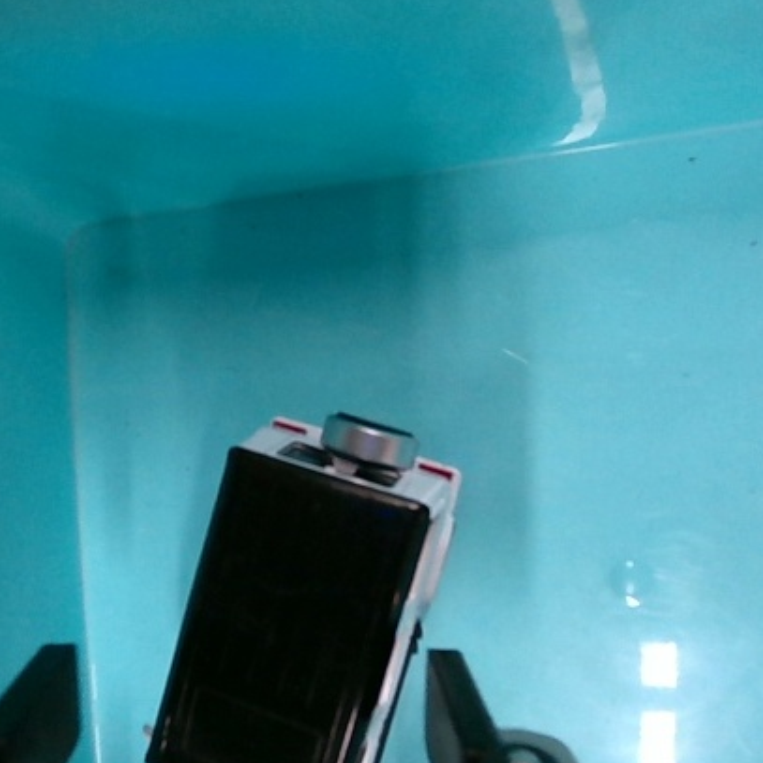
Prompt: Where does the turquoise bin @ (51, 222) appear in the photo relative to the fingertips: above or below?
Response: above

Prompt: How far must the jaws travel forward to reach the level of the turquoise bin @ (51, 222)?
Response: 5.9 cm

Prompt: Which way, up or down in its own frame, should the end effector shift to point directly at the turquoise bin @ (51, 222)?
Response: up

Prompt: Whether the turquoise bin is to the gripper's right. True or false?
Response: false

